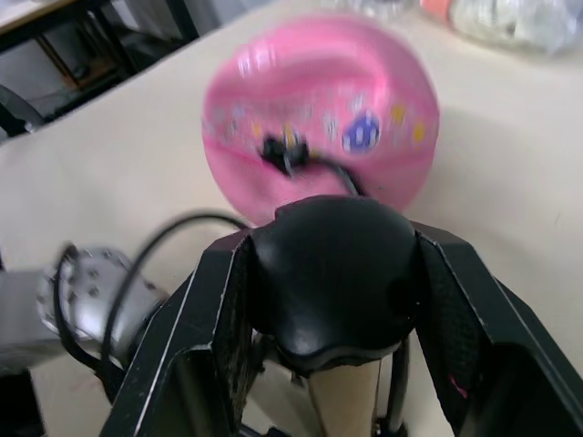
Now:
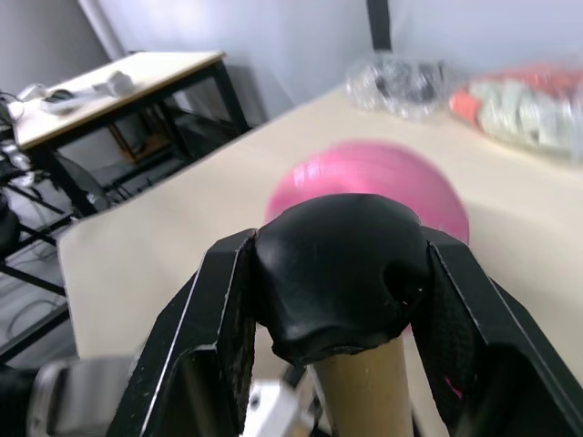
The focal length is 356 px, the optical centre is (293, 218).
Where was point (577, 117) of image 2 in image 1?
[558, 6]
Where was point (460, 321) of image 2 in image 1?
on the gripper
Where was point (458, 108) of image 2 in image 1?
[429, 3]
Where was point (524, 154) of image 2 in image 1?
[497, 52]
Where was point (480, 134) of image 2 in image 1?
[451, 32]
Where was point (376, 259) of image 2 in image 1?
on the gripper
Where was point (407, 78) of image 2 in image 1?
out of view
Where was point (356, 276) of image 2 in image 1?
on the gripper
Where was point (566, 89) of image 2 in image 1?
out of view
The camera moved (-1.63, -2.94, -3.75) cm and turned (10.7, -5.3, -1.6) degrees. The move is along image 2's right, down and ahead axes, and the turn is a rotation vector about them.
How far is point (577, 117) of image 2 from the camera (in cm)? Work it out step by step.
Match in image 1: (558, 6)
Lens distortion: too large to triangulate
Depth by eye ≈ 42.1 cm
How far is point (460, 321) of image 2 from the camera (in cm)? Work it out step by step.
Match in image 1: it moves with the camera, so can't triangulate
Depth by eye ≈ 6.2 cm
